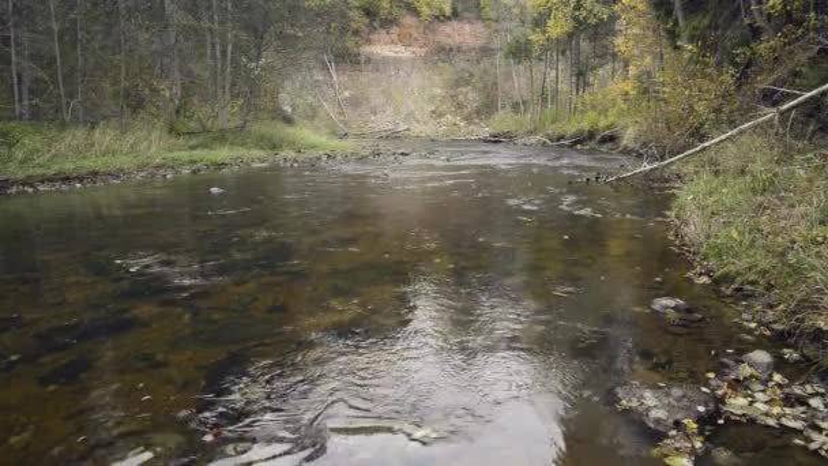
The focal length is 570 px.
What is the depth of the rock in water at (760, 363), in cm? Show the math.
Edge pixels: (745, 353), (771, 372)
True size ≈ 26.7 cm
Apparent size = sqrt((771 - 745)^2 + (372 - 353)^2) = 32 px
Distance = focal length * true size / apparent size = 570 * 26.7 / 32 = 475.6 cm
